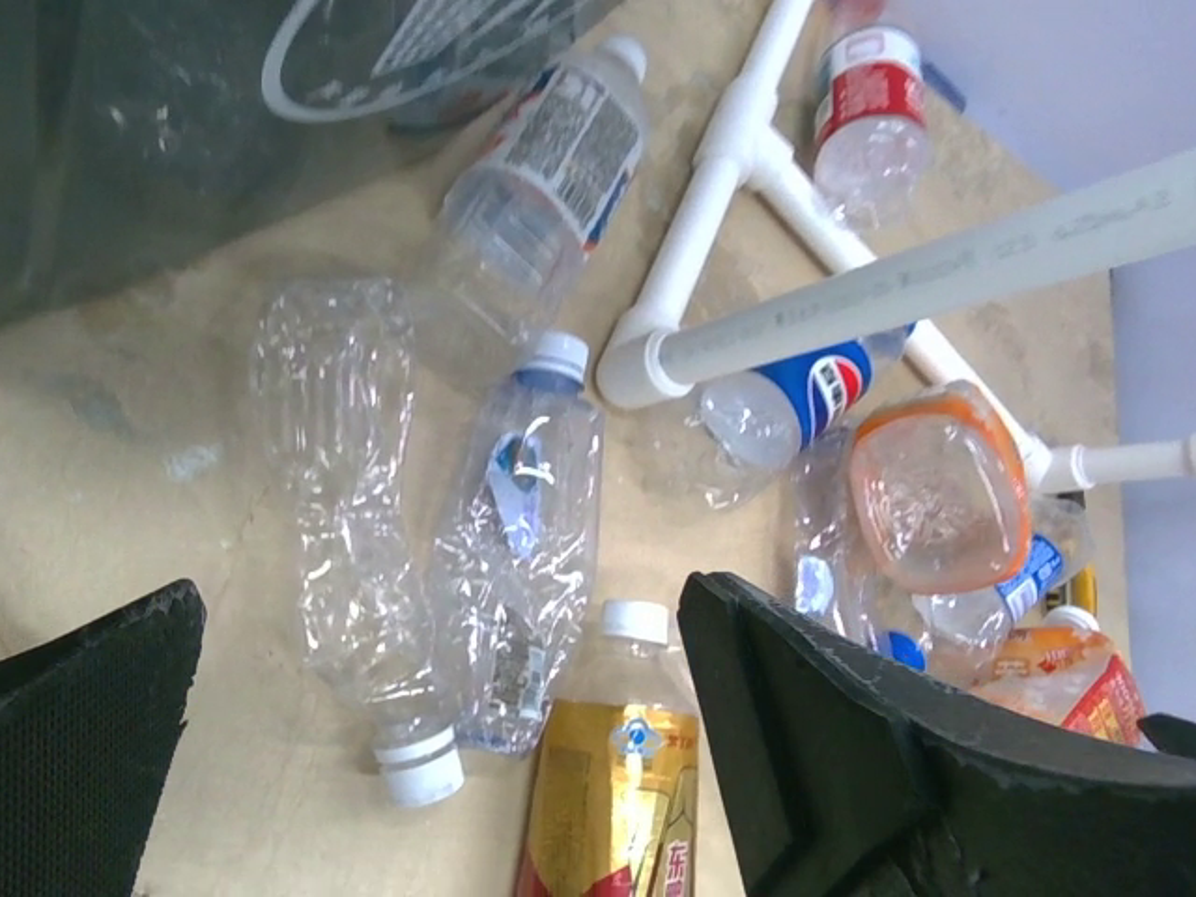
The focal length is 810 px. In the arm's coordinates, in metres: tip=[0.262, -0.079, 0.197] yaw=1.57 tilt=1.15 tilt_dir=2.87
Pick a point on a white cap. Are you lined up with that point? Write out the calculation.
White cap: at (632, 617)
Where the gripper would land if it went straight down: (219, 615)
Gap right in the picture ≈ 0.165 m
Gap up in the picture ≈ 0.001 m
Picture right, in the arm's axes = (cos(yaw), sin(yaw)) = (cos(1.57), sin(1.57)) = (0.001, 1.000)
Picture up, in the arm's axes = (-sin(yaw), cos(yaw)) = (-1.000, 0.001)
Move = gap right × picture right + gap up × picture up = 0.165 × (0.001, 1.000) + 0.001 × (-1.000, 0.001) = (-0.001, 0.165) m
New position = tip + move = (0.262, -0.079) + (-0.001, 0.165) = (0.261, 0.086) m
Length of the move = √((-0.001)² + 0.165²) = 0.165 m
Lined up (within 0.02 m)? 0.165 ≥ 0.02, so no
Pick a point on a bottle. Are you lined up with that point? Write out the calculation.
Bottle: at (511, 580)
Where the gripper would land if it went straight down: (219, 615)
Gap right in the picture ≈ 0.111 m
Gap up in the picture ≈ 0.016 m
Picture right, in the arm's axes = (cos(yaw), sin(yaw)) = (cos(1.57), sin(1.57)) = (0.001, 1.000)
Picture up, in the arm's axes = (-sin(yaw), cos(yaw)) = (-1.000, 0.001)
Move = gap right × picture right + gap up × picture up = 0.111 × (0.001, 1.000) + 0.016 × (-1.000, 0.001) = (-0.016, 0.111) m
New position = tip + move = (0.262, -0.079) + (-0.016, 0.111) = (0.246, 0.032) m
Length of the move = √((-0.016)² + 0.111²) = 0.112 m
Lined up (within 0.02 m)? 0.112 ≥ 0.02, so no
